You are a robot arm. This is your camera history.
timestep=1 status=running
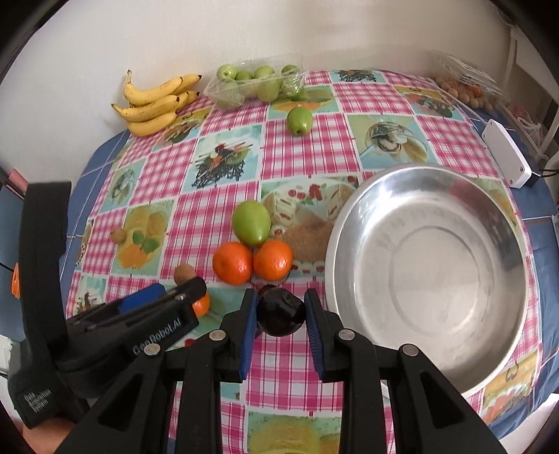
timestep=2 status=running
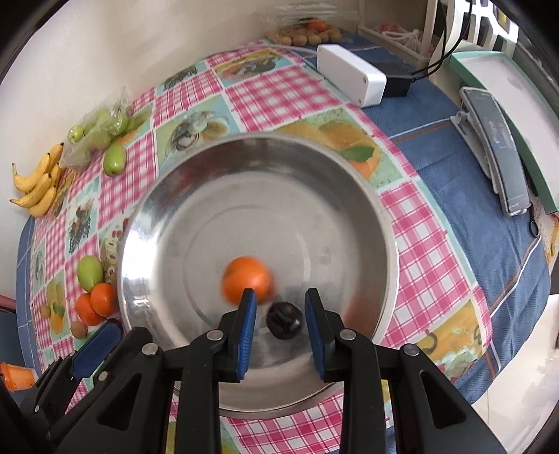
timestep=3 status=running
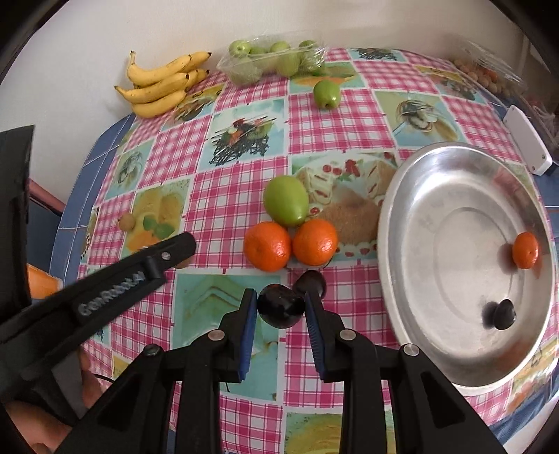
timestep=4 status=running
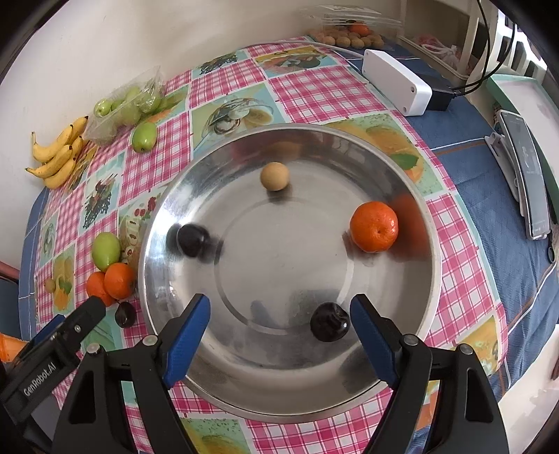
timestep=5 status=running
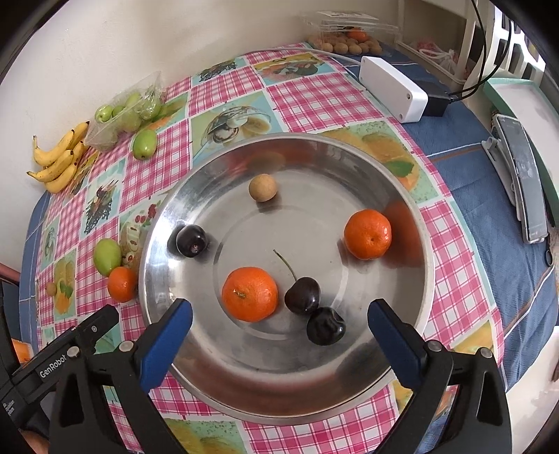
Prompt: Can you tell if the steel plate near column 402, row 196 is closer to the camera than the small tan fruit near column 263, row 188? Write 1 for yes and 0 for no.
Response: 1

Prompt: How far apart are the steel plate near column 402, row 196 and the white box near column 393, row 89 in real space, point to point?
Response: 162 millimetres

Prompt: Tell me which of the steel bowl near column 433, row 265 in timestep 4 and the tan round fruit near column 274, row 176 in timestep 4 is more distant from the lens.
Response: the tan round fruit

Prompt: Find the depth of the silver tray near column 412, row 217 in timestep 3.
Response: 166 millimetres

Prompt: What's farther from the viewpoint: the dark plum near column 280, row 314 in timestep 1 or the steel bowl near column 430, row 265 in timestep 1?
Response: the steel bowl

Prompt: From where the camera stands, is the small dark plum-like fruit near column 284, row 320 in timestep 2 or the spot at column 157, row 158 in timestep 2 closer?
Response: the small dark plum-like fruit near column 284, row 320 in timestep 2

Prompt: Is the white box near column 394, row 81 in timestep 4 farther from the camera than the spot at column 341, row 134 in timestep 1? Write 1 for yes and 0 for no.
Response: 0

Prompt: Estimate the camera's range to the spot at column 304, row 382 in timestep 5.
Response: 136 millimetres

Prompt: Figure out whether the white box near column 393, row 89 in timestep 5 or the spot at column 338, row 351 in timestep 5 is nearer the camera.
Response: the spot at column 338, row 351 in timestep 5

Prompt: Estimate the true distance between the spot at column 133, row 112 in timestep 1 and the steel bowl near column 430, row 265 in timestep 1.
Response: 616 millimetres

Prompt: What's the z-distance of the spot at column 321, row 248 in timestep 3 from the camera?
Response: 153 millimetres

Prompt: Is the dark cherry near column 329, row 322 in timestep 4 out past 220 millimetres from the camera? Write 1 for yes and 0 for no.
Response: 0

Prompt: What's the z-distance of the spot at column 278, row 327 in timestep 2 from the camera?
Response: 137 millimetres

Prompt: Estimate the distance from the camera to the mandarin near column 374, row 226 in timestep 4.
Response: 135 millimetres

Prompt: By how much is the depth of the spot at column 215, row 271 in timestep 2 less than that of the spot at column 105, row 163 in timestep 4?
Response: 91 millimetres

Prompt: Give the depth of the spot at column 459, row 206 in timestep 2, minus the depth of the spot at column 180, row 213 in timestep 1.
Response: -109 millimetres

